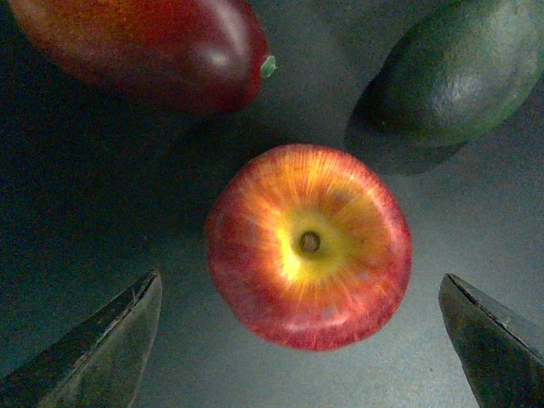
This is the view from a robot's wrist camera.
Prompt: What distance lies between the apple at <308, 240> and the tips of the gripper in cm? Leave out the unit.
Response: 1.7

